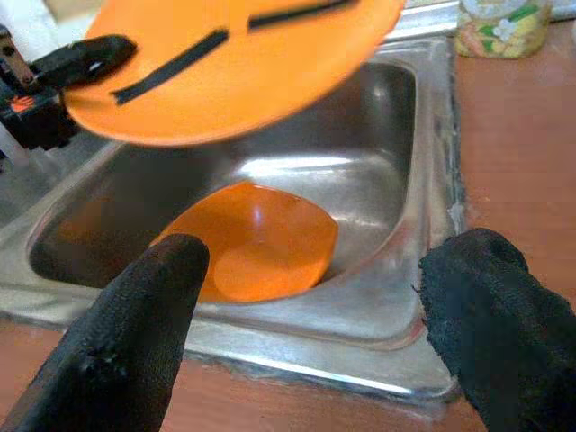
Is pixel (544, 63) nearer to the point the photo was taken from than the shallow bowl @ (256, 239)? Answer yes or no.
Yes.
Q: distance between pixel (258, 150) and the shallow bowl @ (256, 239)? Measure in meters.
0.191 meters.
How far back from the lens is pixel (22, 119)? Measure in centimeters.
23.2 centimeters.
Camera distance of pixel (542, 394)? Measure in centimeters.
5.8 centimeters.
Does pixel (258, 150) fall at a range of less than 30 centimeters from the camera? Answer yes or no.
No.
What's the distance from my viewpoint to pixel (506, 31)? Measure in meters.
0.341 meters.
